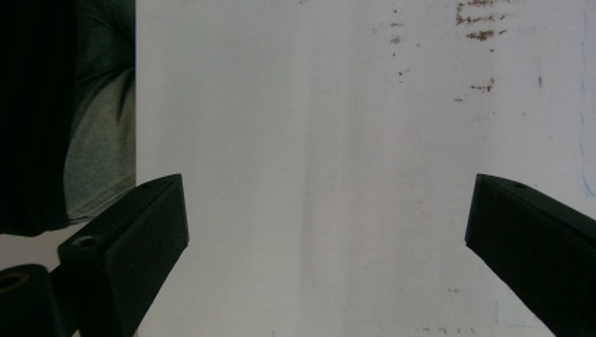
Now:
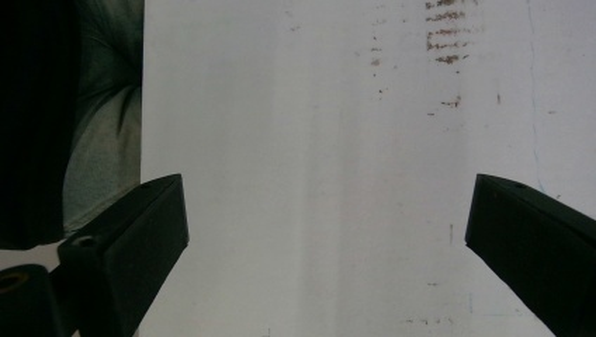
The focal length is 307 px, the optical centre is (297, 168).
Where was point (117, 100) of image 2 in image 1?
[117, 83]
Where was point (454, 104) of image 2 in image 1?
[486, 88]
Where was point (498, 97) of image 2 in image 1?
[539, 80]
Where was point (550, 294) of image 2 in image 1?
on the gripper
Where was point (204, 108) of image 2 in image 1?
[203, 94]
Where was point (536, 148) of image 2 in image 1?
[582, 139]
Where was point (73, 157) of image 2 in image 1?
[73, 145]
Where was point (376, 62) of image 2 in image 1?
[395, 39]
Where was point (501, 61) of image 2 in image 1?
[545, 36]
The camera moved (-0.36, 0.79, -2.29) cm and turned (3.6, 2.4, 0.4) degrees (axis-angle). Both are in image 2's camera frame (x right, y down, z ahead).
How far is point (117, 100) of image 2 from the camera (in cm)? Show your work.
Match in image 1: (117, 83)
Lens distortion: small
Corrected for the turn = (117, 83) rotated by (-3.6, -2.4, -0.4) degrees = (102, 103)
Shift in x = 102 − 117 = -15 px
Pixels from centre = 102 − 297 = -195 px
Depth = (focal length × move right − pixels from centre × move ahead) ÷ shift = (307 × (-0.36) − (-195) × (-2.29)) ÷ (-15) = (-110.52 − 446.55) ÷ (-15) = -557.07 ÷ (-15) = 37.1 cm
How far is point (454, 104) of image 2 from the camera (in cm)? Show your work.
Match in image 1: (486, 88)
Lens distortion: small
Corrected for the turn = (486, 88) rotated by (-3.6, -2.4, -0.4) degrees = (466, 109)
Shift in x = 466 − 454 = 12 px
Pixels from centre = 466 − 297 = 169 px
Depth = (focal length × move right − pixels from centre × move ahead) ÷ shift = (307 × (-0.36) − 169 × (-2.29)) ÷ 12 = (-110.52 − (-387.01)) ÷ 12 = 276.49 ÷ 12 = 23.0 cm
